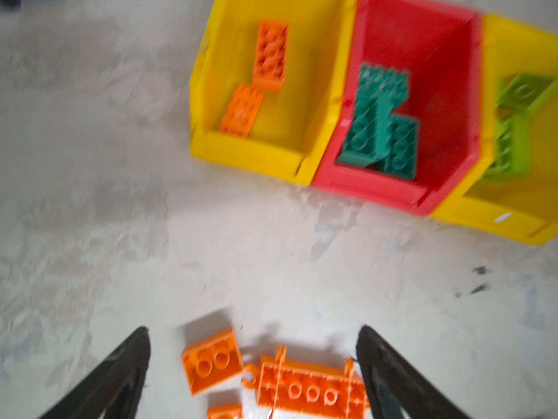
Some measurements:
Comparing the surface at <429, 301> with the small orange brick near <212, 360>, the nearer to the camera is the small orange brick near <212, 360>.
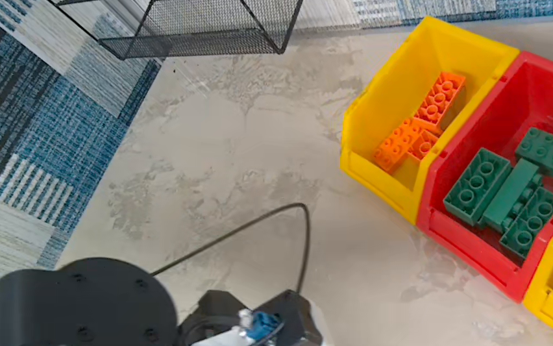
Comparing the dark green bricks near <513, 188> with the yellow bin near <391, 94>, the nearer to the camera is the dark green bricks.
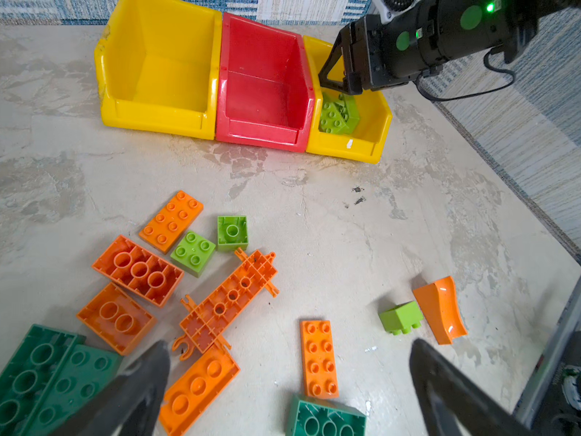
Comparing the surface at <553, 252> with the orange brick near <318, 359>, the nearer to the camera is the orange brick near <318, 359>.
